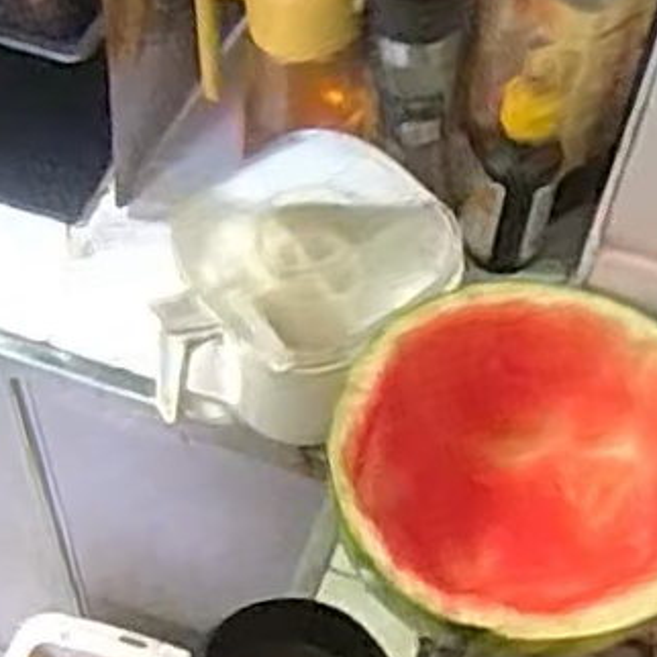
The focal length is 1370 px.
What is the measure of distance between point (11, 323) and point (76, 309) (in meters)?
0.042

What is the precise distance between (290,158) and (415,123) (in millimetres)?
83

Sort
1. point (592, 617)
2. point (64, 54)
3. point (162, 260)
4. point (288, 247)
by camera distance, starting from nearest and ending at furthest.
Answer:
point (592, 617), point (288, 247), point (162, 260), point (64, 54)

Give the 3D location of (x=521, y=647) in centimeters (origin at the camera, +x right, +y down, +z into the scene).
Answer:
(8.6, 14.2, 61.0)

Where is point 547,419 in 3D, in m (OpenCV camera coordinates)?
(0.118, 0.050, 0.754)

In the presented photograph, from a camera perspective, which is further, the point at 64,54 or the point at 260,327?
the point at 64,54

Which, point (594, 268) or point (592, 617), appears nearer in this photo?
point (592, 617)

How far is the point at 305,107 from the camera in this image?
0.883 meters

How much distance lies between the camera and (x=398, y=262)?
2.509 feet

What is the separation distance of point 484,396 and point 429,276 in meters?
0.073

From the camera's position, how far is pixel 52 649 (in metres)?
1.136

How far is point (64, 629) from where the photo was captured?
1135mm

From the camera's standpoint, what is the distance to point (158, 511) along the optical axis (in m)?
0.995

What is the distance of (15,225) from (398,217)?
0.271 m

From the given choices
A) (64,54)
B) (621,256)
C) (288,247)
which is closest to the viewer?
(621,256)

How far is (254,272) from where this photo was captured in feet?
2.525

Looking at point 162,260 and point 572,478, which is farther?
point 162,260

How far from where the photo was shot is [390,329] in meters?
0.699

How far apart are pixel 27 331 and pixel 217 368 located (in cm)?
12.4

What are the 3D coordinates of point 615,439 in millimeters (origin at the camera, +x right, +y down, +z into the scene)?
(151, 60, 739)

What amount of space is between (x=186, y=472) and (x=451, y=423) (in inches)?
9.40

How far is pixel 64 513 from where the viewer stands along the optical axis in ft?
3.425

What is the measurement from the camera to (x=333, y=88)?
865 millimetres
